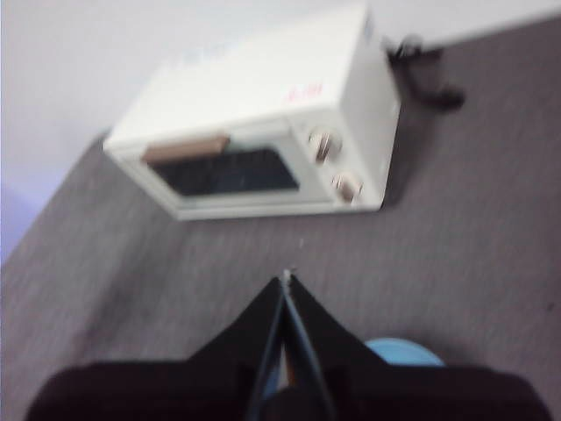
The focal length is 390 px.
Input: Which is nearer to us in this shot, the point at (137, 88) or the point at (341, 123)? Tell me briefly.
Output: The point at (341, 123).
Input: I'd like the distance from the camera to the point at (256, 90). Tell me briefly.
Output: Looks like 46.4 centimetres.
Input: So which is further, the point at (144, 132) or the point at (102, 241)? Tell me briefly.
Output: Looks like the point at (102, 241).
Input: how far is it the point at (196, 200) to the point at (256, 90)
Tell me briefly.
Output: Close to 24.2 centimetres.
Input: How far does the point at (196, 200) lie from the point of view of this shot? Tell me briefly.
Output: I'd say 63.9 centimetres.
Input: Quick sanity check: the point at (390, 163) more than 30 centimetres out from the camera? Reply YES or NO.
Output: YES
